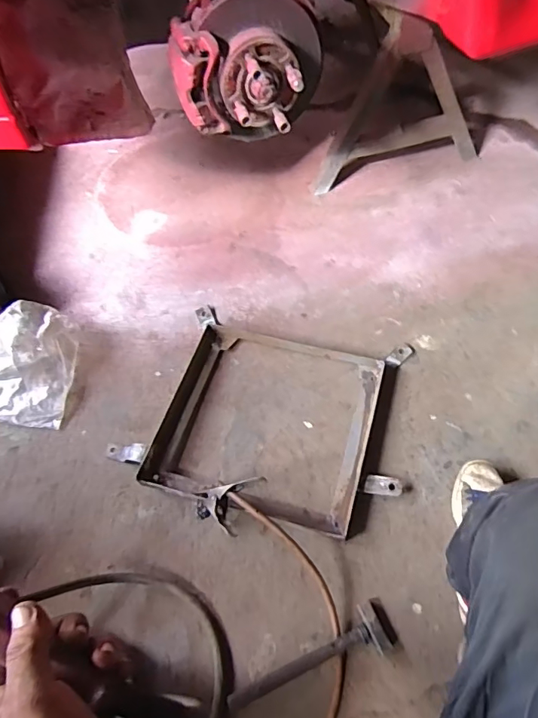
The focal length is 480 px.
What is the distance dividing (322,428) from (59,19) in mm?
773

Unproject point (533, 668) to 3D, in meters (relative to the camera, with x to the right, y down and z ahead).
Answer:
(0.204, 0.239, 0.338)

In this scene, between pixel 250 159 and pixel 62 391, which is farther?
pixel 250 159

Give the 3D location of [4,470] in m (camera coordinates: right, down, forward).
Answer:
(-0.527, 0.229, 1.011)

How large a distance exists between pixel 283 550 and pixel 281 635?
5.36 inches

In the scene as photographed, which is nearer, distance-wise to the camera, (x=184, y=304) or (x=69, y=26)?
(x=69, y=26)

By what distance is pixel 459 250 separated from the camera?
1.17m

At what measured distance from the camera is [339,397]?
0.99m

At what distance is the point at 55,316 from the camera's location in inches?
44.19

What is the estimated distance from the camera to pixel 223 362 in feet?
3.49

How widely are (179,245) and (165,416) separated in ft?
1.65

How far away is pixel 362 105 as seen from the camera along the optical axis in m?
1.20

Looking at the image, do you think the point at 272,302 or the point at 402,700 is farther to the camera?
the point at 272,302

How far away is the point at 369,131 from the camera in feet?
4.11

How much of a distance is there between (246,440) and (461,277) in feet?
2.08

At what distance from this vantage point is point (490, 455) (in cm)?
89.1

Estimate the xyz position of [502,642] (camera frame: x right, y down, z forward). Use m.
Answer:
(0.189, 0.229, 0.358)

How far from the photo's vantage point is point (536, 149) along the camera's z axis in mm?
1330

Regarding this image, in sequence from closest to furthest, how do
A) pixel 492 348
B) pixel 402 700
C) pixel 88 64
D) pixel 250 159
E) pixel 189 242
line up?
pixel 402 700
pixel 88 64
pixel 492 348
pixel 189 242
pixel 250 159

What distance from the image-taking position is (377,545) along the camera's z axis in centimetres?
82.7

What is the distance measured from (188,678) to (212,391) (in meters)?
0.52

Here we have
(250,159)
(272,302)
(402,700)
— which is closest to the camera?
(402,700)

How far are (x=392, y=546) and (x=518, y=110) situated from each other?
140.1cm
